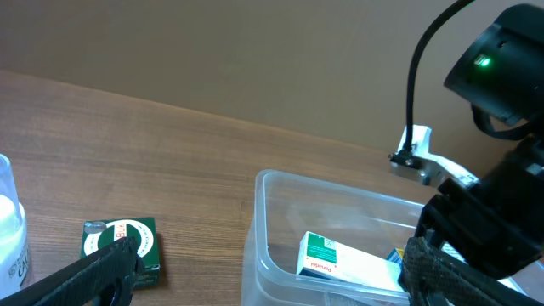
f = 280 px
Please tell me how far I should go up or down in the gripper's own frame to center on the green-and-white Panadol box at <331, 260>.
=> 164 millimeters down
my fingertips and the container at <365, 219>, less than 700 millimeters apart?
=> Yep
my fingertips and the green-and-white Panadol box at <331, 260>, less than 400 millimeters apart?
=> Yep
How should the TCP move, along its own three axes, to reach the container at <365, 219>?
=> 112 millimeters right, 145 millimeters down, 192 millimeters forward
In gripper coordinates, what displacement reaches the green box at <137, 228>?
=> 131 millimeters left, 110 millimeters down, 136 millimeters forward
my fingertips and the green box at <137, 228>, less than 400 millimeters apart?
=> Yep
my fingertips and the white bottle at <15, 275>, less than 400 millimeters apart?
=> Yep
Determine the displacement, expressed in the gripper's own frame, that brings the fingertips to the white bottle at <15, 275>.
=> 144 millimeters left, 58 millimeters down, 37 millimeters forward
